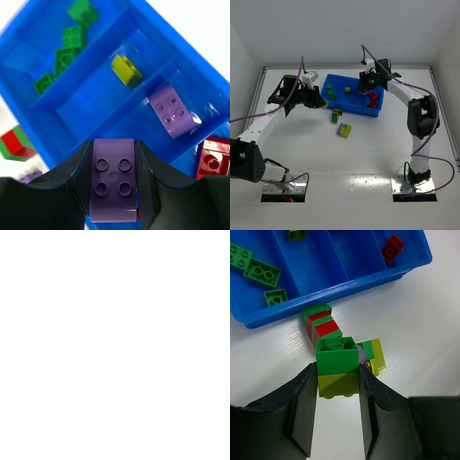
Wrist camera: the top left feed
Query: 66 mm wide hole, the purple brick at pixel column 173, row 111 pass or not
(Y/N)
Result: Y.
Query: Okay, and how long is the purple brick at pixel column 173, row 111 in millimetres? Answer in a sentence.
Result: My estimate is 57 mm.
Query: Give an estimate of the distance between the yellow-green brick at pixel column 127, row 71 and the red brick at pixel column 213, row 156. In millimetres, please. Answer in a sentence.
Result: They're about 142 mm apart.
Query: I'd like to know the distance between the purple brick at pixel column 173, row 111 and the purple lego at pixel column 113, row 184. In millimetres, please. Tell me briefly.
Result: Estimated: 123 mm.
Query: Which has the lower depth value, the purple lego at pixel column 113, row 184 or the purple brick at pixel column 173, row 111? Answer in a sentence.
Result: I'd say the purple lego.
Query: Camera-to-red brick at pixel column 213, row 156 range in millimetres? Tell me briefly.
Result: Somewhere near 216 mm.
